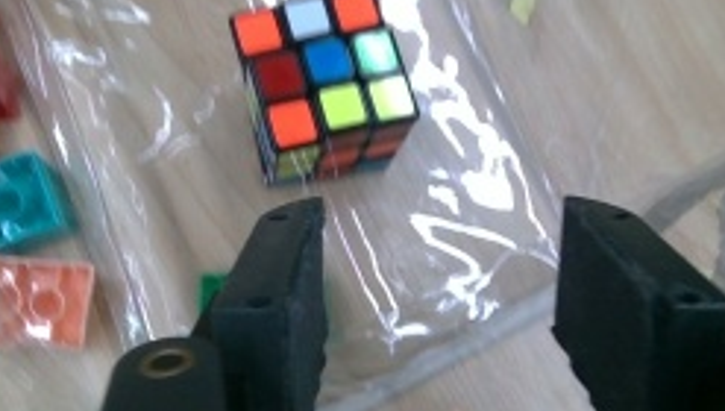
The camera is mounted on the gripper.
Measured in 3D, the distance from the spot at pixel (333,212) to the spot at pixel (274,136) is 0.06 meters.
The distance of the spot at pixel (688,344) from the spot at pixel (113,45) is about 0.27 meters.
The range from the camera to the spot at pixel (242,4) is 0.29 meters.
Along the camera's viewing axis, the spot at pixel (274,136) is 0.22 meters out.
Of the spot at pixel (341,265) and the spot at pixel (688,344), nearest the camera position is the spot at pixel (688,344).
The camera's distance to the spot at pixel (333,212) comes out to 0.28 meters.
